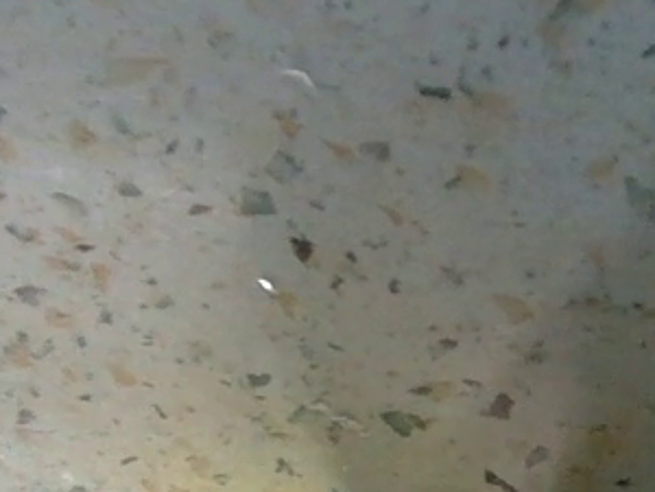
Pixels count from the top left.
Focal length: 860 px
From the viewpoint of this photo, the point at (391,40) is 6.5 cm away.
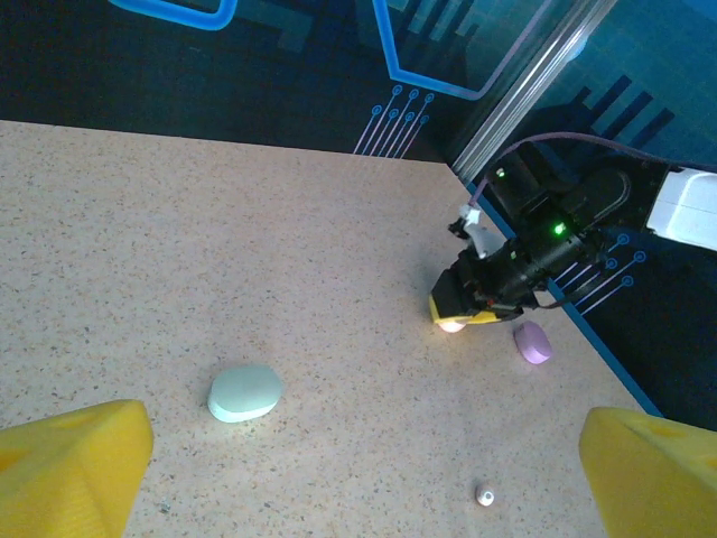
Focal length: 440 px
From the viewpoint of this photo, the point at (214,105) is 55.3 cm away.
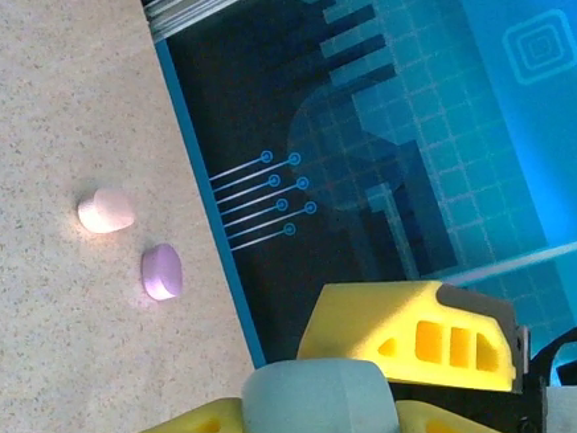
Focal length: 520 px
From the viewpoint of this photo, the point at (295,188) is 73.2 cm away.
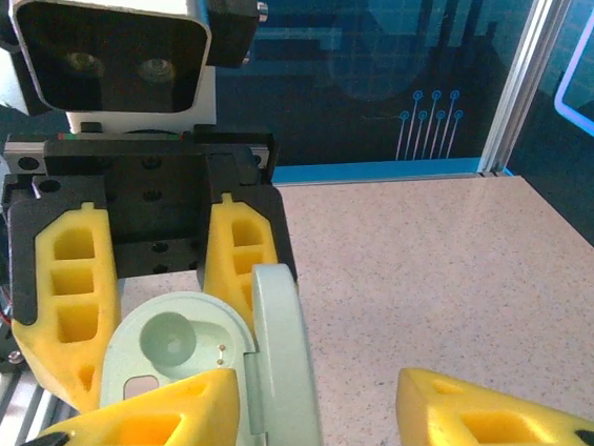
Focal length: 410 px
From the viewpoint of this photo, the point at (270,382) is 8.2 cm away.
